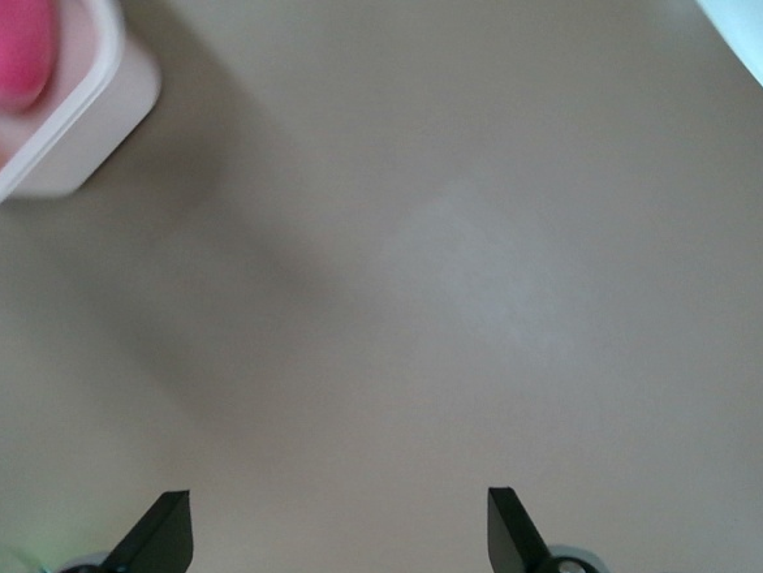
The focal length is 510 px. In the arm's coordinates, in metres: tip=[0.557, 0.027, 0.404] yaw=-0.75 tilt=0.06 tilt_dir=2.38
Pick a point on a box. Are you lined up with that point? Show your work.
Box: at (77, 124)
Going straight down, the gripper lands at: (383, 326)
Gap right in the image ≈ -0.260 m
Gap up in the image ≈ 0.195 m
Image right, in the arm's axes = (cos(yaw), sin(yaw)) = (cos(-0.75), sin(-0.75)) = (0.732, -0.682)
Image up, in the arm's axes = (-sin(yaw), cos(yaw)) = (0.682, 0.732)
Move = gap right * image right + gap up * image up = -0.260 * (0.732, -0.682) + 0.195 * (0.682, 0.732) = (-0.057, 0.320) m
New position = tip + move = (0.557, 0.027) + (-0.057, 0.320) = (0.500, 0.347) m
Distance to move = sqrt((-0.057)^2 + 0.320^2) = 0.325 m
Lined up (within 0.02 m)? 0.325 >= 0.02, so no
